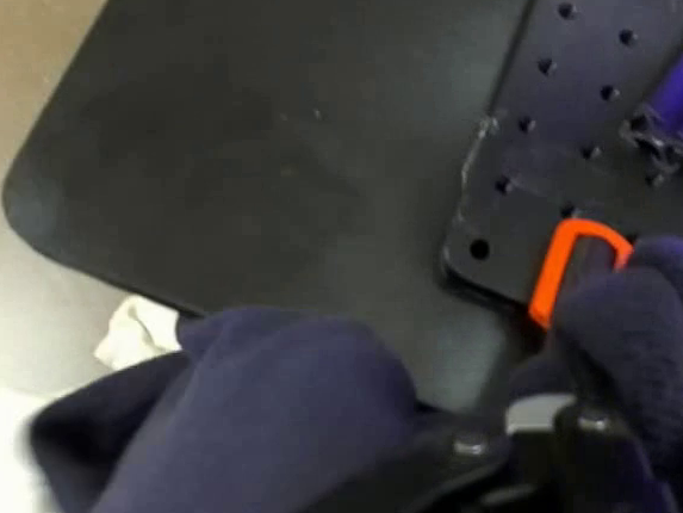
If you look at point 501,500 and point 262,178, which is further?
point 262,178

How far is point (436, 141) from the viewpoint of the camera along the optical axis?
33.8cm

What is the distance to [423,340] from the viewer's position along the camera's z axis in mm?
317

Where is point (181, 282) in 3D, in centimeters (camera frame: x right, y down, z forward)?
(-5.4, 0.9, 30.9)

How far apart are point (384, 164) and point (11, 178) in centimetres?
12.8

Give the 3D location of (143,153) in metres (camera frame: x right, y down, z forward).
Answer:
(-0.068, -0.036, 0.322)

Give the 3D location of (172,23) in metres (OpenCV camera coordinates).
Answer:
(-0.062, -0.086, 0.339)

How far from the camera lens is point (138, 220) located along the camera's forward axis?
0.31 metres

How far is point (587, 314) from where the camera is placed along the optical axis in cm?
14.9

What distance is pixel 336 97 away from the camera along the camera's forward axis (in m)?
0.34

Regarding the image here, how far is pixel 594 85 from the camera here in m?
0.35

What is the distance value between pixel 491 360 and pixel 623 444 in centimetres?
20.3

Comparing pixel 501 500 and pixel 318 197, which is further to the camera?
pixel 318 197

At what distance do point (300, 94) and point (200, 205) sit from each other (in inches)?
2.27

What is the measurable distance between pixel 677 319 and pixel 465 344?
17.6 cm

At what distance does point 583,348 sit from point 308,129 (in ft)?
0.67

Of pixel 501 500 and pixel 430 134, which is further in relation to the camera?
pixel 430 134

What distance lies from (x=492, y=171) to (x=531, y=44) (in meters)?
0.06

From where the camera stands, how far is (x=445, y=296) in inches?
12.67

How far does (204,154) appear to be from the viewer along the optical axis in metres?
0.33

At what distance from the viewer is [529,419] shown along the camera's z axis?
0.428ft
